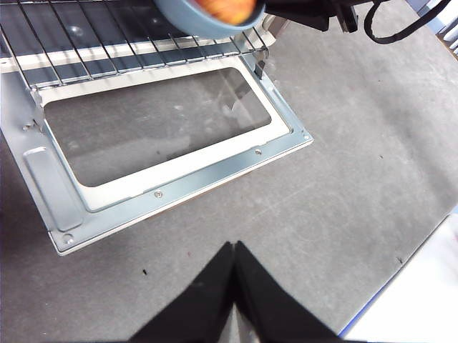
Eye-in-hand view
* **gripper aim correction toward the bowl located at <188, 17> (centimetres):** 4.5 to the left / 10.1 up
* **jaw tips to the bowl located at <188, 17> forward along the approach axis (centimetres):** 24.0
